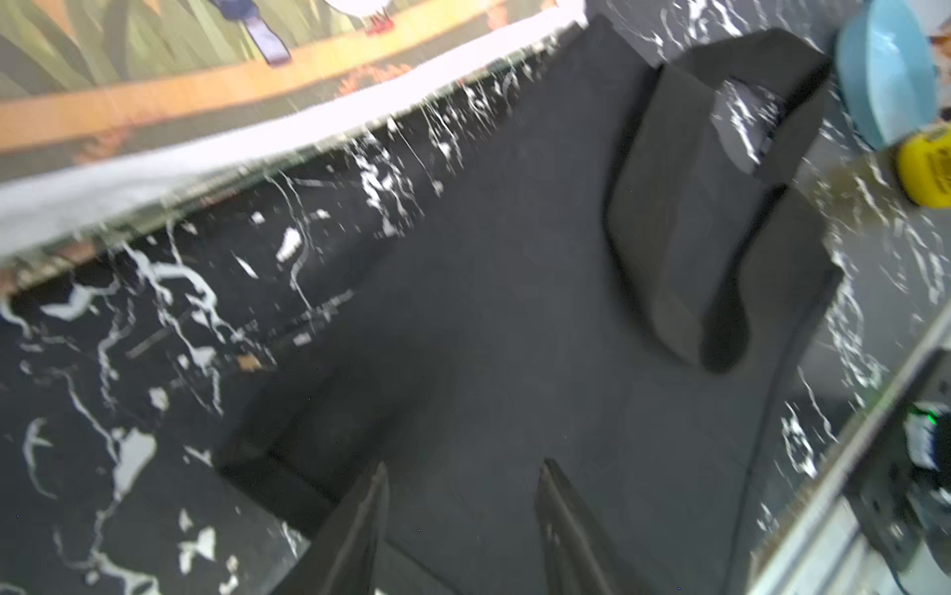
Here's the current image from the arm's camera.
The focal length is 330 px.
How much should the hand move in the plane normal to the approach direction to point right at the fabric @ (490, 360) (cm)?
1.3 right / 2.2 down
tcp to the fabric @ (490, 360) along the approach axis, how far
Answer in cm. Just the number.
7.9
